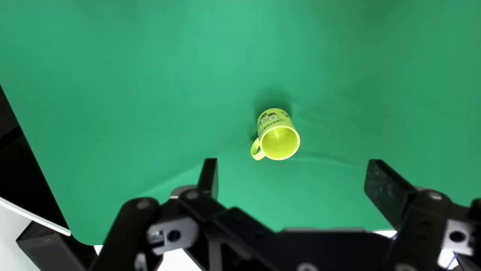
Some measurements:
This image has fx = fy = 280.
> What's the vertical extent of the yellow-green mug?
0.097m
